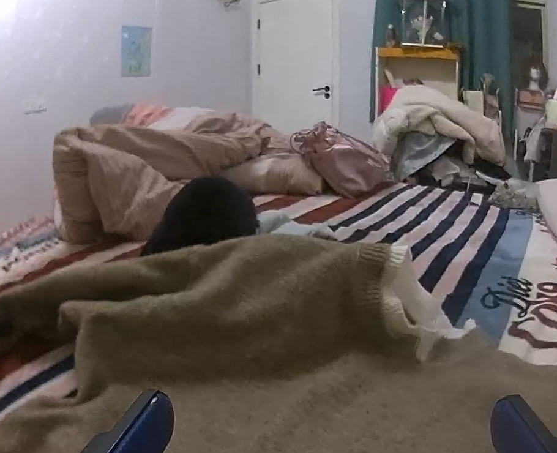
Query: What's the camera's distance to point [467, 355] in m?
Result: 0.34 metres or so.
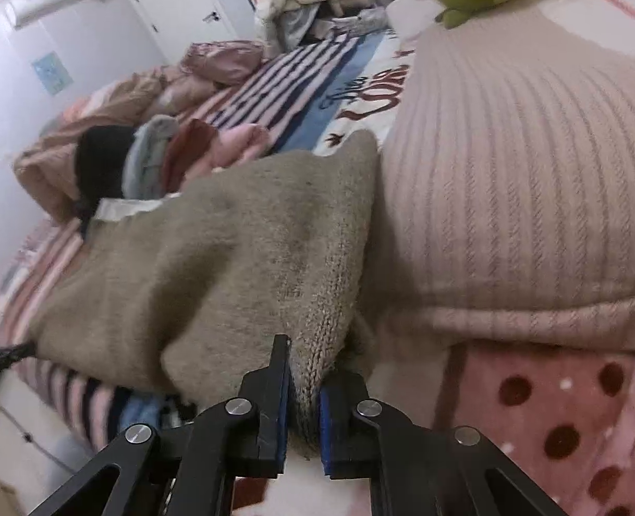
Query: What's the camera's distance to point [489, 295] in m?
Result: 0.14 metres or so.
